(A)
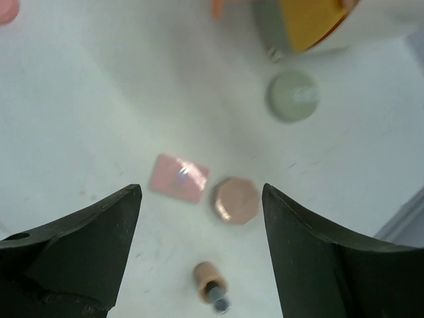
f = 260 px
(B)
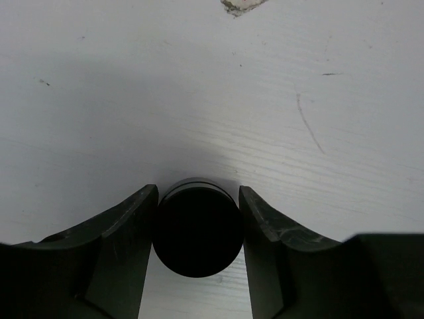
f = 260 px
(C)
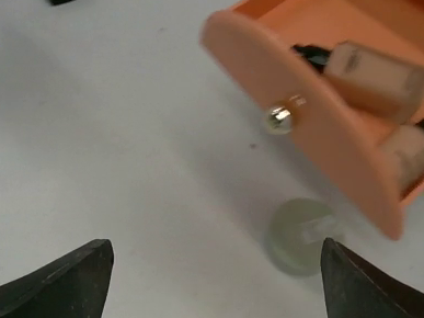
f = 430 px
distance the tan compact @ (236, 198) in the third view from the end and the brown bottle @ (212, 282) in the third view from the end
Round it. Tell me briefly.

Straight line: 11 centimeters.

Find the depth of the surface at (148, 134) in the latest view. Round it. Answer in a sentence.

I'd say 51 centimeters.

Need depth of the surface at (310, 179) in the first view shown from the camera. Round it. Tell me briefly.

About 42 centimeters.

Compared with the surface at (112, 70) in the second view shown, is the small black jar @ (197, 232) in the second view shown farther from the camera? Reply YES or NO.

NO.

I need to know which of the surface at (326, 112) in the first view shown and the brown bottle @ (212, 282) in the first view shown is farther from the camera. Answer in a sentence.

It's the surface at (326, 112) in the first view shown.

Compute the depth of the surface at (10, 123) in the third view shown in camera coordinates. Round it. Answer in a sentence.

The depth is 51 centimeters.

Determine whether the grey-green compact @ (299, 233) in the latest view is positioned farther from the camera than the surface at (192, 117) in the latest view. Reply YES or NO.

NO.

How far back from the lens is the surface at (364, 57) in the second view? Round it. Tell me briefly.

Looks like 16 centimeters.

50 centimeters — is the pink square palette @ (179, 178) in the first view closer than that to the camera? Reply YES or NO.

YES.

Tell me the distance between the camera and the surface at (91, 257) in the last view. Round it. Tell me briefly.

Roughly 13 centimeters.

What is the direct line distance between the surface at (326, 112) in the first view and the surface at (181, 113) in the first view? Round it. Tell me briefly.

24 centimeters

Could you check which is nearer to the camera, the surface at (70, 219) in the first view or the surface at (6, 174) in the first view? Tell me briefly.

The surface at (70, 219) in the first view.

